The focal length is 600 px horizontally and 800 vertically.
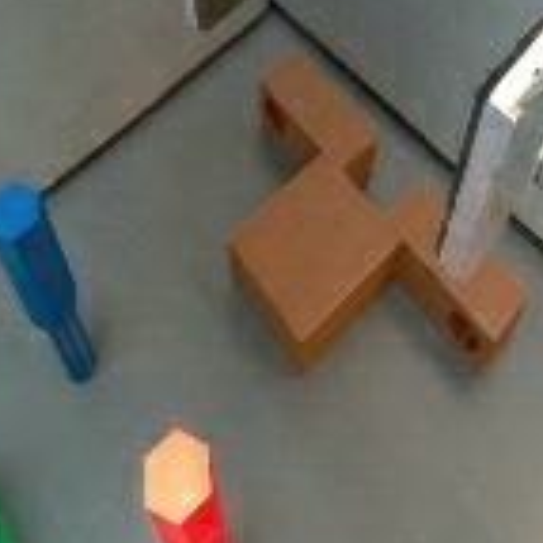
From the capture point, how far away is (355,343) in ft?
1.039

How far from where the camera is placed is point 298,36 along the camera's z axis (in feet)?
1.387

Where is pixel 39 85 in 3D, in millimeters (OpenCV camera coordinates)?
(-135, -82, 348)

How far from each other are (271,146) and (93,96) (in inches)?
4.44

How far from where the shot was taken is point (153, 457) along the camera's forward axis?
18.9 cm

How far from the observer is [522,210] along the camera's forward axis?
0.337m

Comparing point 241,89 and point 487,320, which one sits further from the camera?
point 241,89

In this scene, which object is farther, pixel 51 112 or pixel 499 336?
pixel 51 112

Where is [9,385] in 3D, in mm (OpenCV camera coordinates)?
(-135, 44, 312)

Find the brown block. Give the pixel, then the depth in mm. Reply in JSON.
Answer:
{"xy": [339, 241], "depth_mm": 307}

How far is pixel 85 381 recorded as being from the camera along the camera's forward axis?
31.2cm

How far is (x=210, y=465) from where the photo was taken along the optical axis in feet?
0.635

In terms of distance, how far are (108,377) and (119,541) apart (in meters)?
0.063

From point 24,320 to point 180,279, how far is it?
8.5cm

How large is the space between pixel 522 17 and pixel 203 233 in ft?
0.640

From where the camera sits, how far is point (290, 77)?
0.359 meters

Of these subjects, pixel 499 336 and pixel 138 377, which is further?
pixel 138 377

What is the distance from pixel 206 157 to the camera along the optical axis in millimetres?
375

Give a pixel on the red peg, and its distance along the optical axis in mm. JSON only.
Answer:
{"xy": [191, 510], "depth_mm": 182}
